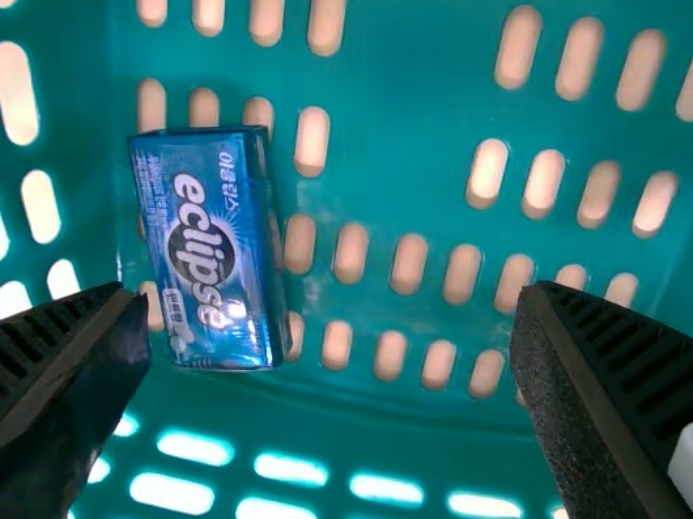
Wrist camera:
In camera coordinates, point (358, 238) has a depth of 173 millimeters.
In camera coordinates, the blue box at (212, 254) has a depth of 159 millimeters.
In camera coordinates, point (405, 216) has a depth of 168 millimeters.
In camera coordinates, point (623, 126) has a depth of 148 millimeters.
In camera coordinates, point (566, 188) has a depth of 157 millimeters.
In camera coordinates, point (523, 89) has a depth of 149 millimeters.
